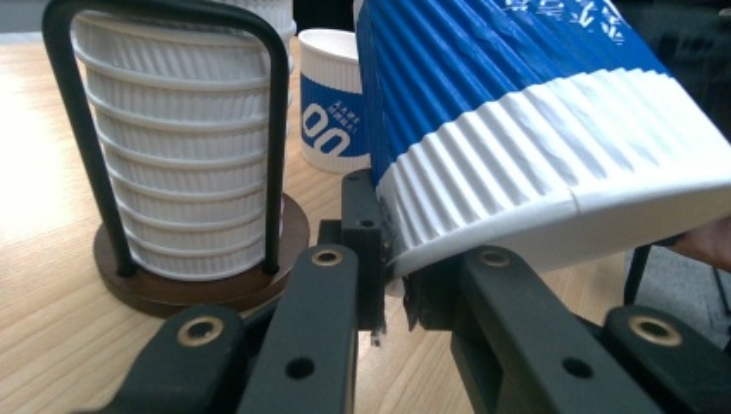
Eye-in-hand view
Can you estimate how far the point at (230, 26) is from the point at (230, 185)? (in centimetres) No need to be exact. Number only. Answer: 6
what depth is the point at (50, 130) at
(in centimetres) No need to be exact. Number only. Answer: 27
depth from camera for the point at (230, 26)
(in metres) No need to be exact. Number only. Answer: 0.11
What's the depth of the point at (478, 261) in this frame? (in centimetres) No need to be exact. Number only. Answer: 8
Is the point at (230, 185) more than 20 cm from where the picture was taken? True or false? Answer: false
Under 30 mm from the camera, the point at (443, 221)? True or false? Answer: false
